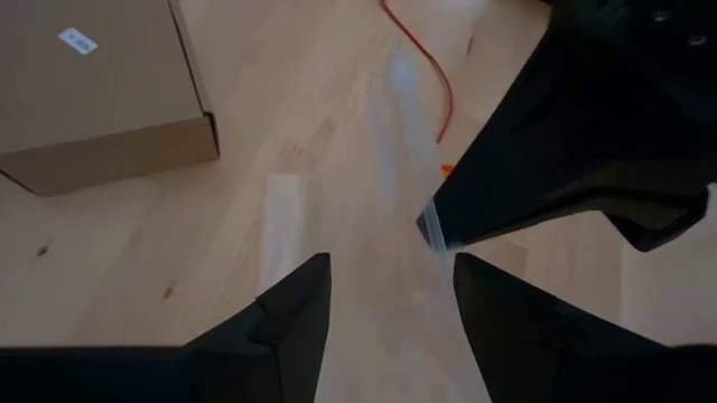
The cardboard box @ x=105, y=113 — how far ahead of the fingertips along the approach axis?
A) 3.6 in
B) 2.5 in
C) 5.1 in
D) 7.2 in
A) 3.6 in
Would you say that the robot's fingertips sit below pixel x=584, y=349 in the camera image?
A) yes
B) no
B) no
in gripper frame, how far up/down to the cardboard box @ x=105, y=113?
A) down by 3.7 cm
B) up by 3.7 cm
B) up by 3.7 cm
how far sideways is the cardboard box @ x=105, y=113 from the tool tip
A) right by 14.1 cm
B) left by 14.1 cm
B) left by 14.1 cm
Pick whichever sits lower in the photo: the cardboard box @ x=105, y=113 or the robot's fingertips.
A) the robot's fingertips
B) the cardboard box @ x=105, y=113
A) the robot's fingertips
